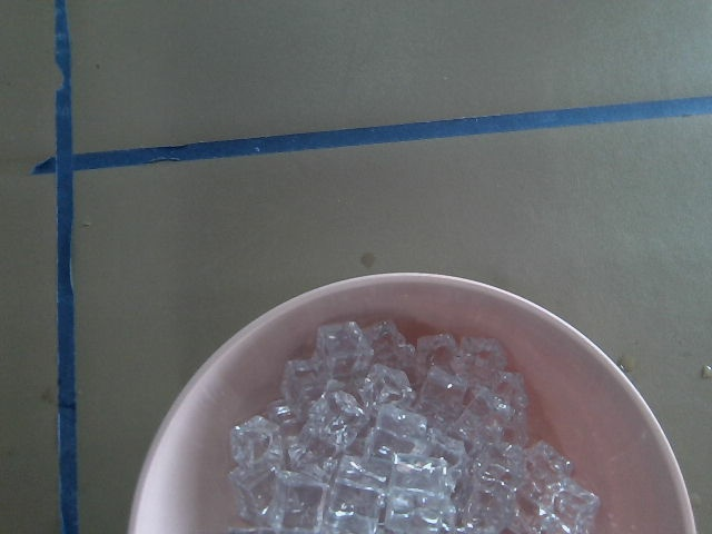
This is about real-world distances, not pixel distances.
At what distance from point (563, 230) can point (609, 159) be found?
5.0 cm

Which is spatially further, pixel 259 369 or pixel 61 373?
pixel 61 373

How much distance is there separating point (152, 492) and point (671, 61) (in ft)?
1.147

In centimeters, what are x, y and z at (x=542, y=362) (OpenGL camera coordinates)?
(7.9, -4.1, -21.9)

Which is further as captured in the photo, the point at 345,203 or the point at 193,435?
the point at 345,203

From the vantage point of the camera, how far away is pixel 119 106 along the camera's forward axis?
1.006 ft

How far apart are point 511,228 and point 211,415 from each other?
0.616 feet

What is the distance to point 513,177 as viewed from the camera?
297mm

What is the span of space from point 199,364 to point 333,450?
3.84 inches

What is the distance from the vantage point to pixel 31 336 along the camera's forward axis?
0.294 m

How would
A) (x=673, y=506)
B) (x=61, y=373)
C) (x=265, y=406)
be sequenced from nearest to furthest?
(x=673, y=506), (x=265, y=406), (x=61, y=373)

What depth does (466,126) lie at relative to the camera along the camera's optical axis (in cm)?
30.0

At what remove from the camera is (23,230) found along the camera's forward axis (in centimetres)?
30.0

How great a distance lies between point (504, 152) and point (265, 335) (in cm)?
18.0

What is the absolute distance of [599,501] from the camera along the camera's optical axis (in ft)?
0.745

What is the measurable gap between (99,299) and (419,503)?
8.15 inches

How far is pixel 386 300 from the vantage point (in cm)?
21.2

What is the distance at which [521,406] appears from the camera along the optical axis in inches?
9.61

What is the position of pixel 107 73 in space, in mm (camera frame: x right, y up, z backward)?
(-150, 115, -309)

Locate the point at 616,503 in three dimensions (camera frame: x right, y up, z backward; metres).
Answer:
(0.109, -0.100, -0.216)

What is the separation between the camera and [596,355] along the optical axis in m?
0.186

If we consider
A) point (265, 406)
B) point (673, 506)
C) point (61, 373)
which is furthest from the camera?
point (61, 373)
